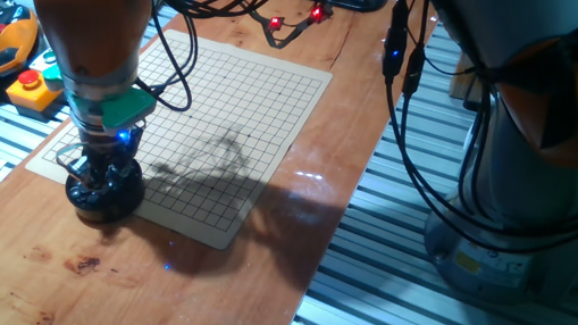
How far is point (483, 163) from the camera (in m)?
0.69
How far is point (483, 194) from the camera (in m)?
0.68
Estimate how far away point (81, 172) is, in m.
0.80
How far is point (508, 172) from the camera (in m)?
0.67
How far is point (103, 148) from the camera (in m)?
0.79
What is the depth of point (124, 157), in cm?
87.0
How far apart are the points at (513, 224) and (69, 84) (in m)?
0.60
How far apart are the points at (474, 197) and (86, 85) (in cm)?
52.8
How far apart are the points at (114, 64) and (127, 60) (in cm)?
2.0
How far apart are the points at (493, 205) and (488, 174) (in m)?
0.04
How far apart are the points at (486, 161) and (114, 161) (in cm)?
59.1
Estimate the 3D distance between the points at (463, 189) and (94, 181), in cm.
56.4
